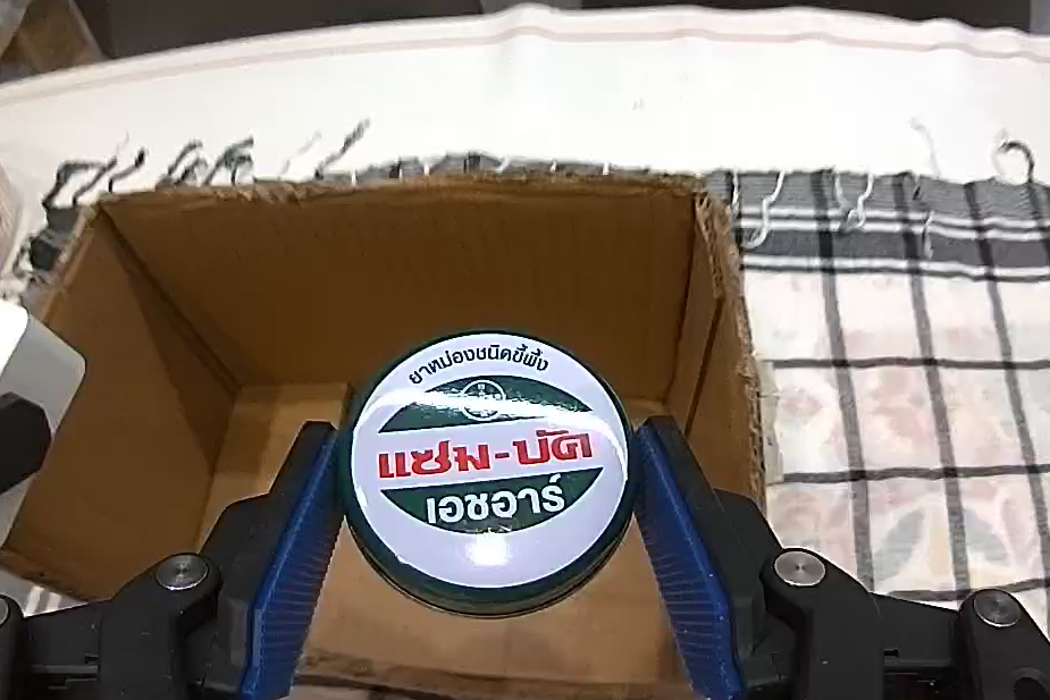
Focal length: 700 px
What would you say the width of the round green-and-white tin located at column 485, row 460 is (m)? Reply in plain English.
I'd put it at 0.046 meters.
